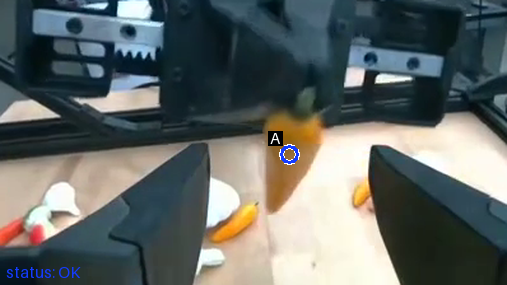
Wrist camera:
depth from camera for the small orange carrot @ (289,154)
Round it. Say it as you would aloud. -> four inches
